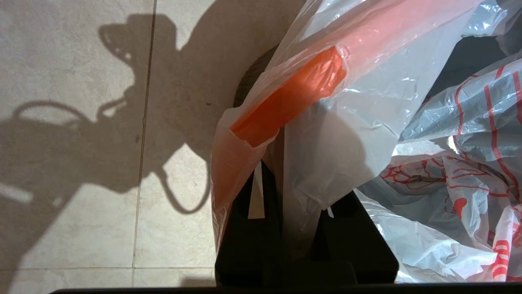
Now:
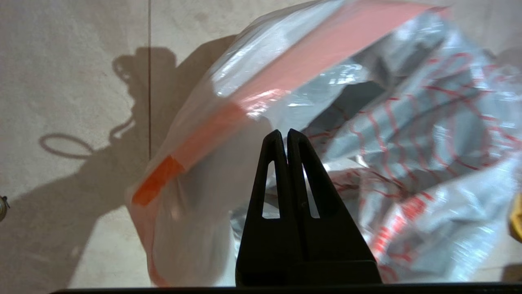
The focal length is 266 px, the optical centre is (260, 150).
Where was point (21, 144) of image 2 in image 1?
out of view
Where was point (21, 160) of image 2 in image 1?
out of view
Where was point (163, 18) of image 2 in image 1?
out of view
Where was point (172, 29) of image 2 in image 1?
out of view
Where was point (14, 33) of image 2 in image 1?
out of view
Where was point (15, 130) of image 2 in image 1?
out of view
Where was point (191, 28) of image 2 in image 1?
out of view
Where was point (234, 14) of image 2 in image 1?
out of view
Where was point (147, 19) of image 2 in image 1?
out of view
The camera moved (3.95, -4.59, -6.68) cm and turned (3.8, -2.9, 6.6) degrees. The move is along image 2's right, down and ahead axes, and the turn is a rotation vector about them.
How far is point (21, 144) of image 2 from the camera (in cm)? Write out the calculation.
Match in image 1: out of view, so can't triangulate
Depth by eye: about 37.2 cm
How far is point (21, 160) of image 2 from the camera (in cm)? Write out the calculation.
Match in image 1: out of view, so can't triangulate
Depth by eye: about 37.4 cm
